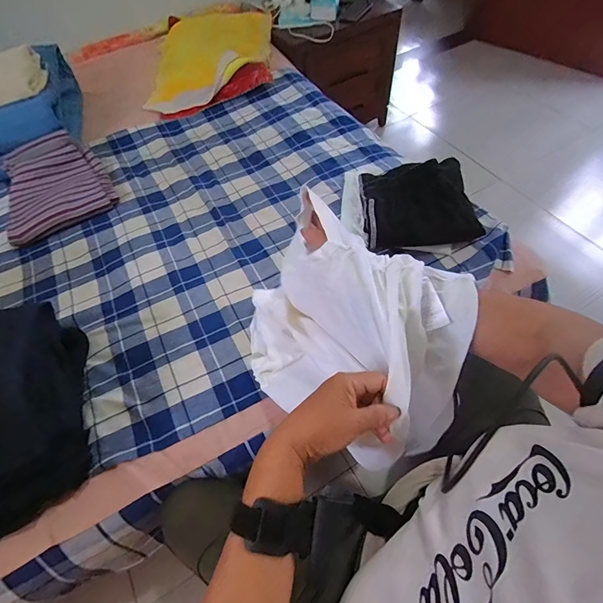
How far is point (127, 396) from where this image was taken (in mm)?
594

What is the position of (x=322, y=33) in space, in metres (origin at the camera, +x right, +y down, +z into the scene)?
(0.073, -0.942, 1.230)

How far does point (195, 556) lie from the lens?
521mm

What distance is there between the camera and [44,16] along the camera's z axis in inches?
45.88

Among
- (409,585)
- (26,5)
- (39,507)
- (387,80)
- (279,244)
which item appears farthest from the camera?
(387,80)

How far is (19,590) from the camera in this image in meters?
0.494

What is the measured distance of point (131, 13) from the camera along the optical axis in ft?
4.067

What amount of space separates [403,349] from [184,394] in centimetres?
39.3

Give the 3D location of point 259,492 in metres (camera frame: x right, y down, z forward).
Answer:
(-0.034, 0.155, 0.283)

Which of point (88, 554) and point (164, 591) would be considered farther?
point (164, 591)

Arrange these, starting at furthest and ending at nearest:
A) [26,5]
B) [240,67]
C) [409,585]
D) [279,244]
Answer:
[26,5]
[240,67]
[279,244]
[409,585]

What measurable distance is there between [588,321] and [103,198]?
0.945 m

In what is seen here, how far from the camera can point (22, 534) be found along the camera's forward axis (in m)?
0.498

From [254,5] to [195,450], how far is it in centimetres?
156.0

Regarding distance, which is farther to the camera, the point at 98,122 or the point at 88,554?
the point at 98,122

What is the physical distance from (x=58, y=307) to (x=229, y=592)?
0.658 meters

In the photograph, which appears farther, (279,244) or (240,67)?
(240,67)

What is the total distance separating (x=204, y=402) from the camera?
1.921 feet

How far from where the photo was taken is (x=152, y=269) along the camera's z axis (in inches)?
29.41

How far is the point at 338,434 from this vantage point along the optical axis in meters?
0.305

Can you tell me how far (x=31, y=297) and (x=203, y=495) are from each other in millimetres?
530

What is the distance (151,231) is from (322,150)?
0.472 metres

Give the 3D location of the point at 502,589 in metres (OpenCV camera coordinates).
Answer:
(0.120, 0.172, 0.209)
